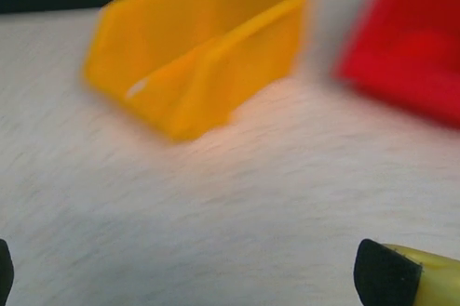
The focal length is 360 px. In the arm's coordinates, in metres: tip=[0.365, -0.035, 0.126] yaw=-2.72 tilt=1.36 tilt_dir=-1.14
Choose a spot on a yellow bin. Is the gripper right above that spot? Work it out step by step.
Yellow bin: at (197, 46)
Going straight down, the gripper lands: below the image
Offset right in the image ≈ 0.010 m
Offset up in the image ≈ 0.303 m
Image right, in the arm's axes = (cos(yaw), sin(yaw)) = (cos(-2.72), sin(-2.72)) = (-0.912, -0.409)
Image up, in the arm's axes = (-sin(yaw), cos(yaw)) = (0.409, -0.912)
Move = offset right × image right + offset up × image up = 0.010 × (-0.912, -0.409) + 0.303 × (0.409, -0.912) = (0.115, -0.280) m
Goal = tip + move = (0.365, -0.035) + (0.115, -0.280) = (0.480, -0.315) m
Distance to move = √(0.115² + (-0.280)²) = 0.303 m
Lined up (within 0.02 m)? 0.303 ≥ 0.02, so no
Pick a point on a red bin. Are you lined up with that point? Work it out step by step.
Red bin: at (426, 46)
Going straight down, the gripper lands: below the image
Offset right in the image ≈ 0.243 m
Offset up in the image ≈ 0.289 m
Image right, in the arm's axes = (cos(yaw), sin(yaw)) = (cos(-2.72), sin(-2.72)) = (-0.912, -0.409)
Image up, in the arm's axes = (-sin(yaw), cos(yaw)) = (0.409, -0.912)
Move = offset right × image right + offset up × image up = 0.243 × (-0.912, -0.409) + 0.289 × (0.409, -0.912) = (-0.103, -0.363) m
Goal = tip + move = (0.365, -0.035) + (-0.103, -0.363) = (0.262, -0.398) m
Distance to move = √((-0.103)² + (-0.363)²) = 0.377 m
Lined up (within 0.02 m)? 0.377 ≥ 0.02, so no
